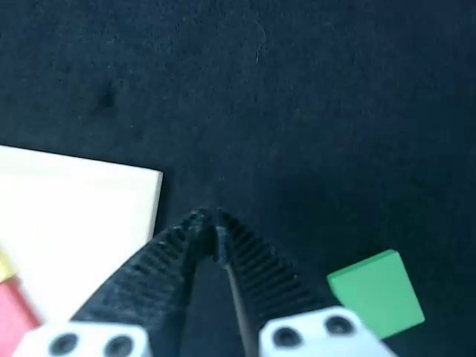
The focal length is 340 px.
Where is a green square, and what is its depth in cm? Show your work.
Location: (375, 294)
Endpoints: (361, 261), (391, 335)
Apparent size = √((391 − 361)² + (335 − 261)²) = 80 px
Physical size ≈ 3.6 cm
Distance = focal length × physical size ÷ apparent size = 340 × 3.6 ÷ 80 = 15.3 cm
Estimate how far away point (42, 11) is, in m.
0.177
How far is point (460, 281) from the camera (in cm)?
17.2
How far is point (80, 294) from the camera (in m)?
0.166
